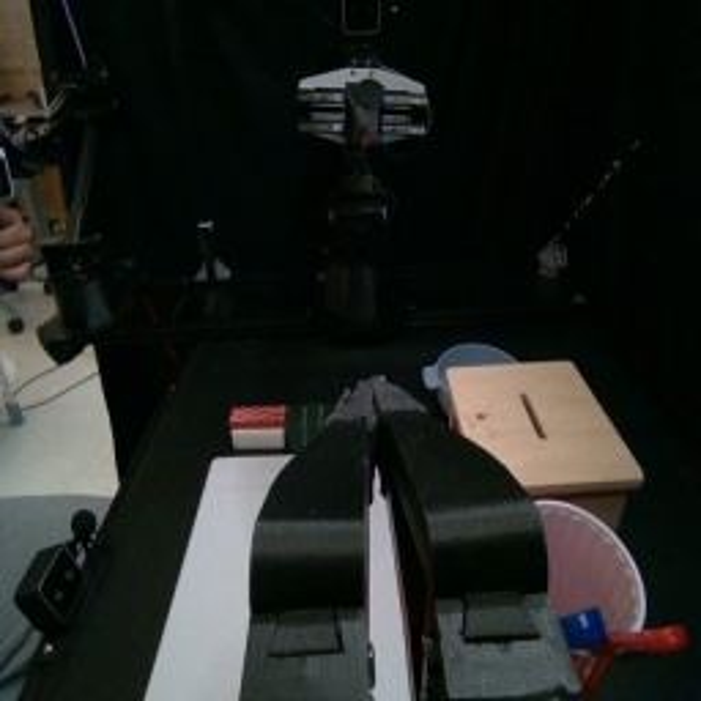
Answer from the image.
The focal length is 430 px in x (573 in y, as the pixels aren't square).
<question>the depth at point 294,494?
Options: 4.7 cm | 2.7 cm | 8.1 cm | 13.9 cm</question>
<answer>8.1 cm</answer>
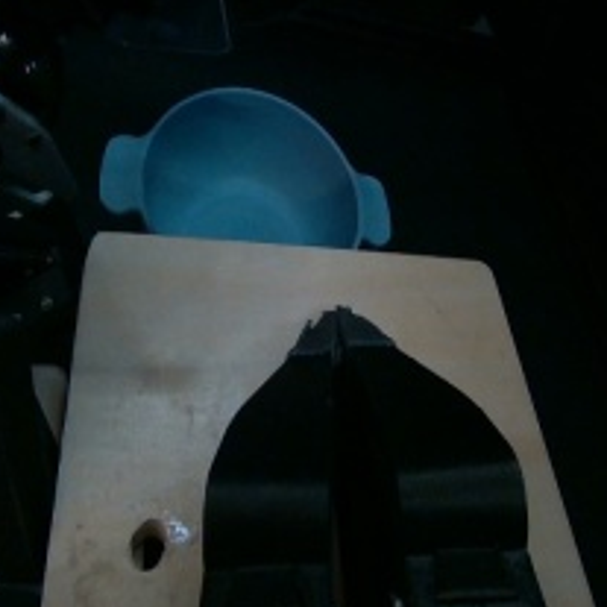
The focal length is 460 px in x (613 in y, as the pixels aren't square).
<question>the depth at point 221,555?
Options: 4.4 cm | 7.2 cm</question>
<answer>7.2 cm</answer>
